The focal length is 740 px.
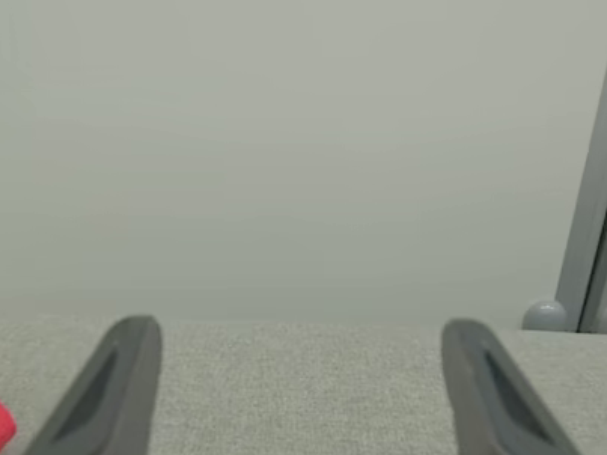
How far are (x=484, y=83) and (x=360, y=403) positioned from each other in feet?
1.220

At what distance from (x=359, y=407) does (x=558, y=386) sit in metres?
0.099

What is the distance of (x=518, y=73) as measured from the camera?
61.2 cm

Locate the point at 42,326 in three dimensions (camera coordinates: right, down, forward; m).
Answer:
(-0.140, 0.054, 0.398)

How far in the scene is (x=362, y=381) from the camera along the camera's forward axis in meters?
0.344

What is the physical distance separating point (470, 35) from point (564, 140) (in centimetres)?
12.2

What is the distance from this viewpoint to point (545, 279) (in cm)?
68.0

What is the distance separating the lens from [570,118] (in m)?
0.624

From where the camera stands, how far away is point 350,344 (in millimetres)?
383

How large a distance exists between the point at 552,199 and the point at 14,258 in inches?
19.34

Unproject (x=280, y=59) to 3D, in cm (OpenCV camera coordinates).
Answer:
(-1.8, -13.5, 61.5)

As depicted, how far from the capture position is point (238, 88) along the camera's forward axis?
24.58 inches

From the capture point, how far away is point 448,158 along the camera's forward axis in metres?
0.640

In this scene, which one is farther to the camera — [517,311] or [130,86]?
[517,311]

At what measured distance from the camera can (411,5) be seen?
0.595 meters

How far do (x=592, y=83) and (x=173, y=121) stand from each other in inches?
13.73

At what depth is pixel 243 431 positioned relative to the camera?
0.986 ft

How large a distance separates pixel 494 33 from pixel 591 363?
32.1cm

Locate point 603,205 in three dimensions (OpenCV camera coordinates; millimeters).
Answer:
(268, -19, 656)
